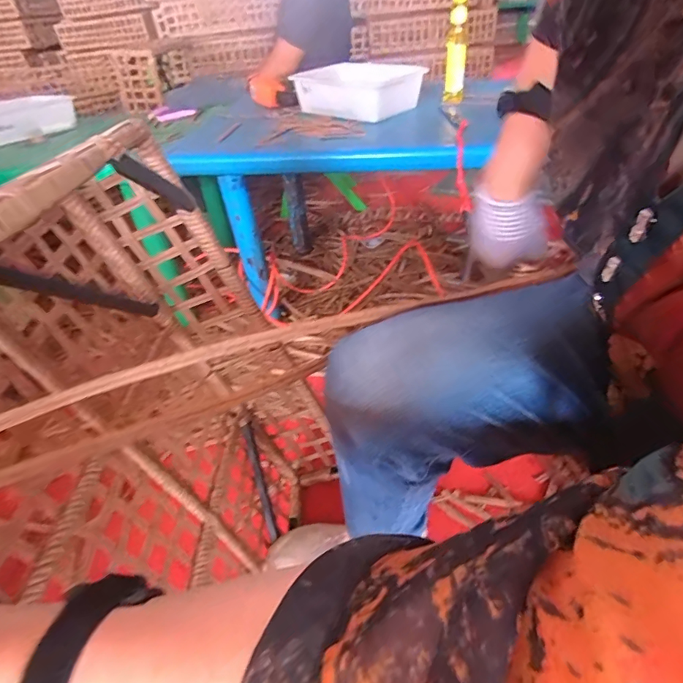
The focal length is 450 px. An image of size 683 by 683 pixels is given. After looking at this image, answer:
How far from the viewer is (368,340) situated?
1.194 feet

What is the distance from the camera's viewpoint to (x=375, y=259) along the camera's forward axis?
5.137ft

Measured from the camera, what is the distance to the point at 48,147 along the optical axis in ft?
3.999

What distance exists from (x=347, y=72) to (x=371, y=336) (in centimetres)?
98.2

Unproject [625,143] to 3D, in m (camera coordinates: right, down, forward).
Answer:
(0.135, -0.094, 0.212)

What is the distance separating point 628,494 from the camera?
0.403 ft

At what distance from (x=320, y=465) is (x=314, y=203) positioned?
4.955 ft

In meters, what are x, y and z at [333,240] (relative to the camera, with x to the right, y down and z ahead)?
(-0.029, -0.381, 1.689)

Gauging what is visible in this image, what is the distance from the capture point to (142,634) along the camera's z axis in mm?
170

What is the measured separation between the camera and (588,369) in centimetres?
37.3

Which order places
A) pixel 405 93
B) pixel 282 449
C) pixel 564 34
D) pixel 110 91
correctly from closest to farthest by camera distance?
pixel 564 34 < pixel 282 449 < pixel 405 93 < pixel 110 91

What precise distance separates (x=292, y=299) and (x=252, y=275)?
25.2cm

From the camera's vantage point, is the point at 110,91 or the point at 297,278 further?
the point at 110,91

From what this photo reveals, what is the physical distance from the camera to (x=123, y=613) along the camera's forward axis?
184 millimetres

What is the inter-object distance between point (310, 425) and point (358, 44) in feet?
7.329

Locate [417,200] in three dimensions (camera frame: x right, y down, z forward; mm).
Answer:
(361, -668, 2104)

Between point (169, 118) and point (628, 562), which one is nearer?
point (628, 562)

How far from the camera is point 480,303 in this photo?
40.6 centimetres

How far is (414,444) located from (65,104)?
57.82 inches

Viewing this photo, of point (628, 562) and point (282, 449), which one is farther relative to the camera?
point (282, 449)

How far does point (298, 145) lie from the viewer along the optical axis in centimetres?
90.4

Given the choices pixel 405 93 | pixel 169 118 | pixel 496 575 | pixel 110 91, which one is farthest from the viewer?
pixel 110 91

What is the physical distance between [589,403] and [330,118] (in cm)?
86.7
